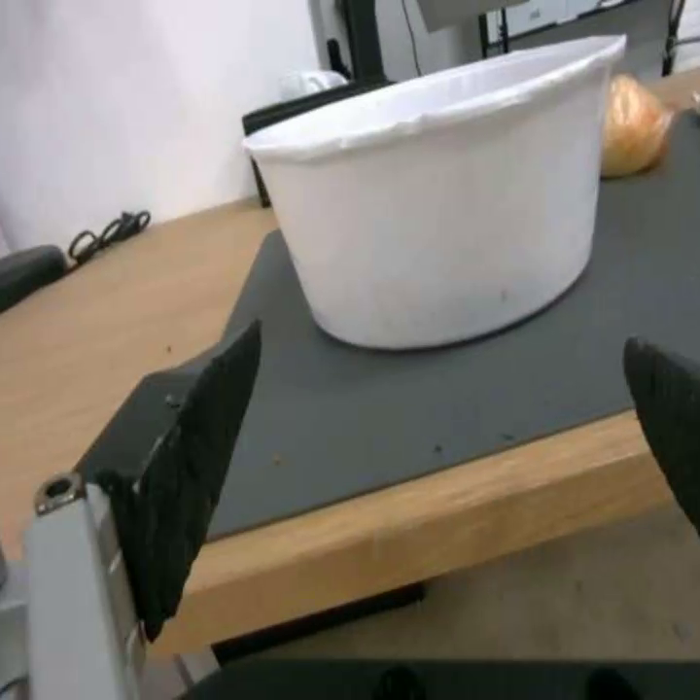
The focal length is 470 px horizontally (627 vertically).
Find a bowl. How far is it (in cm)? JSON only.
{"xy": [443, 205], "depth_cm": 20.8}
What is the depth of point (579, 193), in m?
0.24
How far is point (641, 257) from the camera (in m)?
0.28
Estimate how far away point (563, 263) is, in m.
0.25
